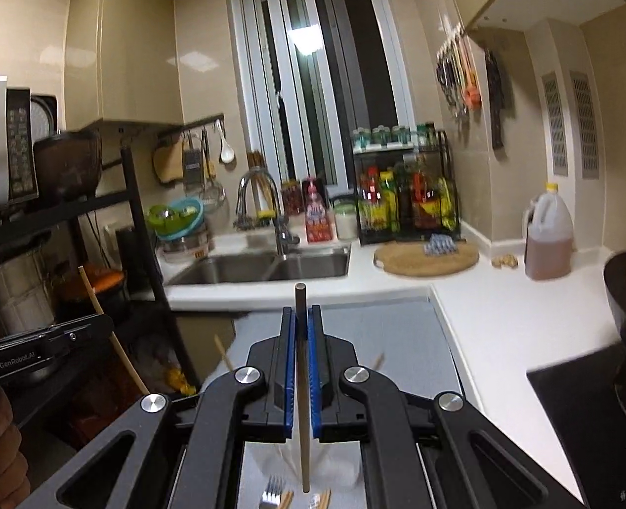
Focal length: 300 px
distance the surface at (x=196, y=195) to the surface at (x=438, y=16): 133.1 cm.
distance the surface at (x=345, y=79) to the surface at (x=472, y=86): 70.4 cm.
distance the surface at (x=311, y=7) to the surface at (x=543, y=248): 141.7 cm.
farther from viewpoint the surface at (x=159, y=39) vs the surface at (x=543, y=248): The surface at (x=159, y=39).
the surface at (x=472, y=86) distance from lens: 68.3 cm.
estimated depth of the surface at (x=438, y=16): 76.0 cm.
